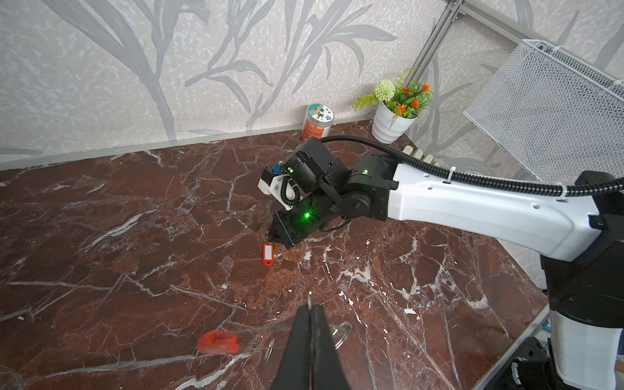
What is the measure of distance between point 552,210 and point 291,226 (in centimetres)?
32.6

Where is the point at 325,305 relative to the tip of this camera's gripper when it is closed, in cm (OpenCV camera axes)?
(3.1, 15.6, 34.0)

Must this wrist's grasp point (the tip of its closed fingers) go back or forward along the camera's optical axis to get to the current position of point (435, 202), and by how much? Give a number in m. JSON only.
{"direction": "forward", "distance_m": 0.159}

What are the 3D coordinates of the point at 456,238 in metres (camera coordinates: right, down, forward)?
(0.409, 0.117, 0.613)

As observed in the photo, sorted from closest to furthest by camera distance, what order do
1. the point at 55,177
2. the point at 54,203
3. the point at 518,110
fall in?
the point at 54,203 < the point at 55,177 < the point at 518,110

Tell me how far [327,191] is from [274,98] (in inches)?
16.75

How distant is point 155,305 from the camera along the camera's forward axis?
1.211 feet

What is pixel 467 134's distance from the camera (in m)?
0.715

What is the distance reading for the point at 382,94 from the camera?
0.665 metres

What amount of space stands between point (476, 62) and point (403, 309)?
2.271 ft

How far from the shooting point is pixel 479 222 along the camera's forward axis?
243mm

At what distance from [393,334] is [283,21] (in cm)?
67.2

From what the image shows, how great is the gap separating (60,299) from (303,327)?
48.7cm

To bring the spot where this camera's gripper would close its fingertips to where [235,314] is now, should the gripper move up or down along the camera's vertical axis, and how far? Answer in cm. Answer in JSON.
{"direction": "down", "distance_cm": 15.0}

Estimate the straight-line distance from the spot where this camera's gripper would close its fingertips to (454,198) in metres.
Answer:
0.225

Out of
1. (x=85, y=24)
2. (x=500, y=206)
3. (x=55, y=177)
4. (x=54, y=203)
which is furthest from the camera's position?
(x=55, y=177)

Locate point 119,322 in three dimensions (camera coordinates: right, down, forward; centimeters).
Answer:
(-30.5, 19.0, 34.7)

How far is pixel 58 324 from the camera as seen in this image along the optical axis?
32.9cm

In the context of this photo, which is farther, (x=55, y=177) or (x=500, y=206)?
(x=55, y=177)

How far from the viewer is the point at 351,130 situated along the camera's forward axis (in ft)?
2.524

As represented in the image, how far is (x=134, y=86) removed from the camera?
459 millimetres

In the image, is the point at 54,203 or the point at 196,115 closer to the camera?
the point at 54,203

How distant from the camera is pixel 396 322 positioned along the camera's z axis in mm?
449

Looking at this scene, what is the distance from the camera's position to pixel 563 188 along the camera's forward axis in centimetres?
22.6

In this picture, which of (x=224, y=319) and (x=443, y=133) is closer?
(x=224, y=319)

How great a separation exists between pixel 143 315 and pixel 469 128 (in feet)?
3.097

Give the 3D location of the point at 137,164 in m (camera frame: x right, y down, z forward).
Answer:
(-0.398, -0.064, 0.502)
